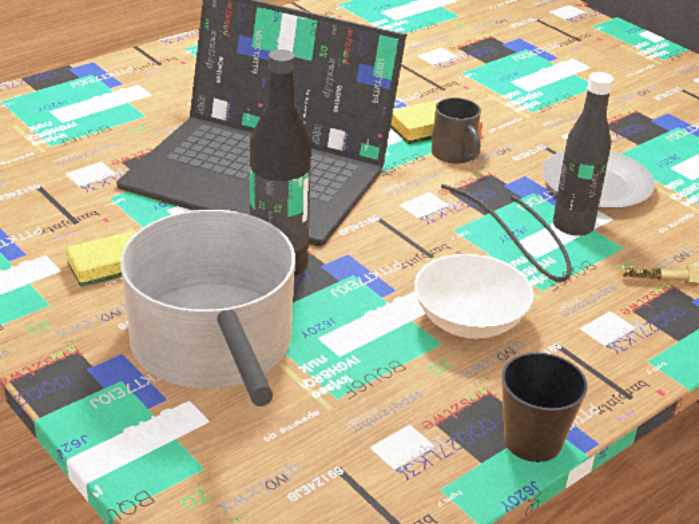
| the bowl at (x=473, y=294) camera distance | 1.5 meters. |
| the laptop at (x=235, y=96) distance to camera | 1.8 meters. |
| the bottle at (x=584, y=162) / the laptop at (x=235, y=96) distance | 0.6 meters. |
